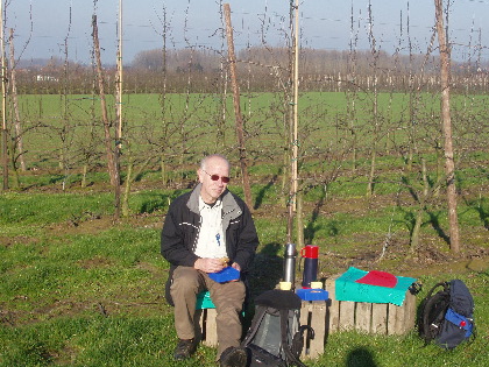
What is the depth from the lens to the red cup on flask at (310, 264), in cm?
627.0
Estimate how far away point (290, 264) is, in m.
6.285
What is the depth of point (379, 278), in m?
6.102
